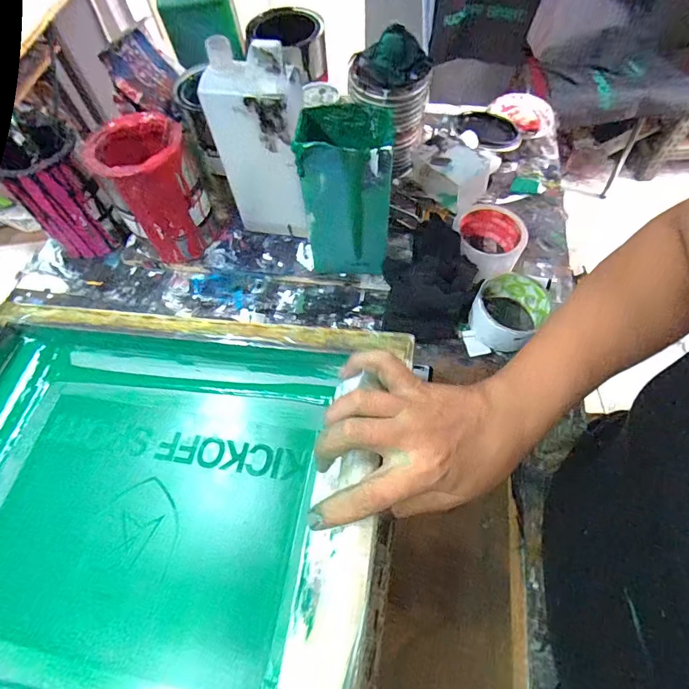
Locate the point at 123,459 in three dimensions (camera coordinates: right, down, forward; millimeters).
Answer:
(-228, 119, 417)

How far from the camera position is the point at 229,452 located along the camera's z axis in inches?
15.85

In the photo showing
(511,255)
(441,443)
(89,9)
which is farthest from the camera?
(89,9)

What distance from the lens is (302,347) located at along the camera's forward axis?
40.8 cm

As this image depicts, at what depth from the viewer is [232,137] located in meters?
0.444

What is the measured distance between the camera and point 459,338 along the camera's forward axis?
0.489 metres

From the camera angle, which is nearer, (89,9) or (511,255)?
(511,255)

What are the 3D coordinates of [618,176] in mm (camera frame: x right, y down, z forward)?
(1182, -726, 1741)

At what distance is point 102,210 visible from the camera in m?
0.540

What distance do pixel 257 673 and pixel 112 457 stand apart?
0.805 ft

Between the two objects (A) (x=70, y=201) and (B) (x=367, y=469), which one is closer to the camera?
(B) (x=367, y=469)

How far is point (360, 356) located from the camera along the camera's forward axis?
28.6 centimetres

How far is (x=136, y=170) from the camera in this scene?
16.87 inches

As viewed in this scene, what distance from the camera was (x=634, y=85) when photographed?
4.403 ft

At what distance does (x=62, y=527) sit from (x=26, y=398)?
167 mm

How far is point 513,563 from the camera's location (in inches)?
15.06

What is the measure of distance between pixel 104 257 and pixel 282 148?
1.058 feet

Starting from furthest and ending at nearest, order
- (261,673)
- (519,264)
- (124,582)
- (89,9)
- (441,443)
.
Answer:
(89,9) > (519,264) > (124,582) > (261,673) > (441,443)

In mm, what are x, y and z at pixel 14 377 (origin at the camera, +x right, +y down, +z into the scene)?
(-386, 39, 471)

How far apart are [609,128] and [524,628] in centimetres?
179.7

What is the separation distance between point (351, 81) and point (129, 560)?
1.907ft

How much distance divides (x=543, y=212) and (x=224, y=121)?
44.6 cm

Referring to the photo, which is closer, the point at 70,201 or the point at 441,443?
the point at 441,443
